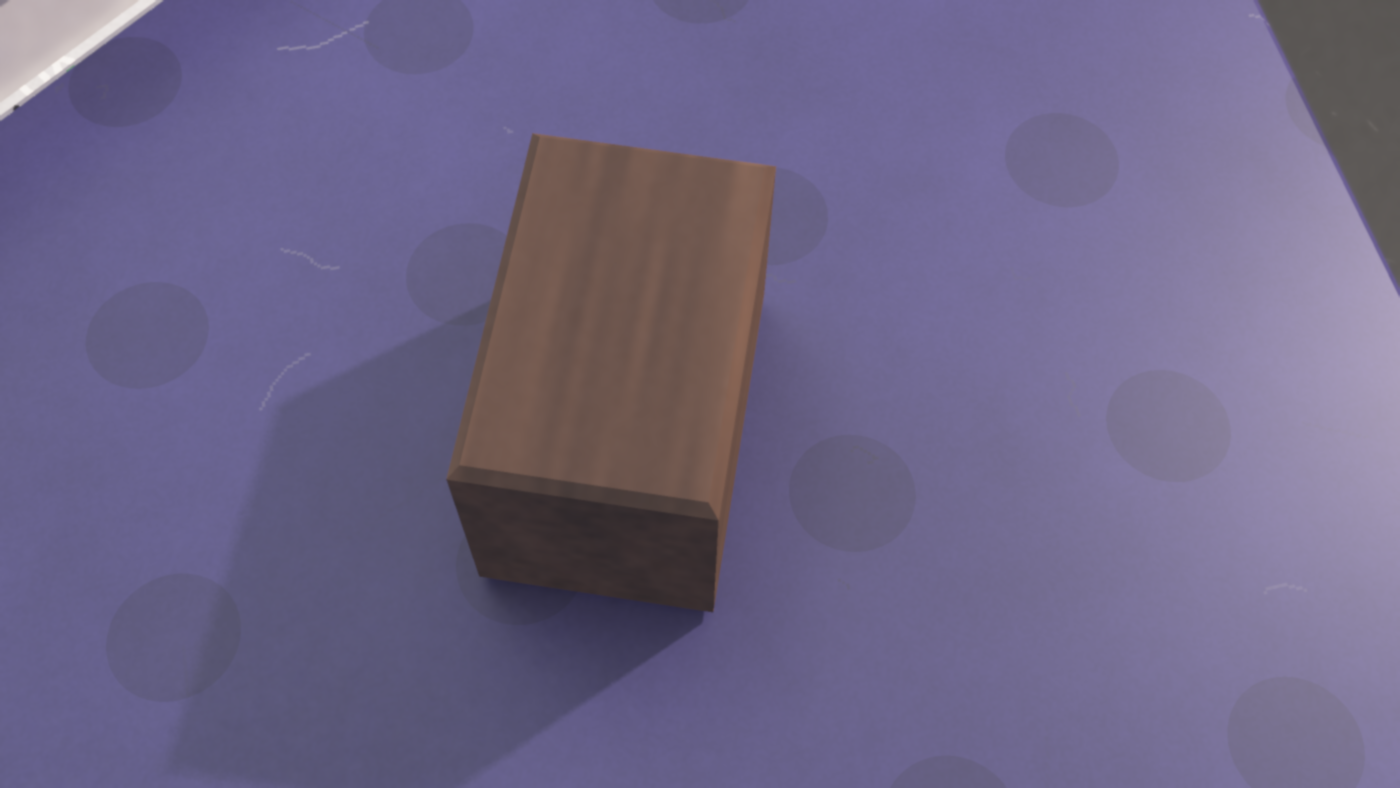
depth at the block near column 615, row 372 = 0.194 m
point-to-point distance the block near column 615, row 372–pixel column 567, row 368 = 0.006 m
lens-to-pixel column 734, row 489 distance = 0.228 m
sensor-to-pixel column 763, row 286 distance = 0.230 m
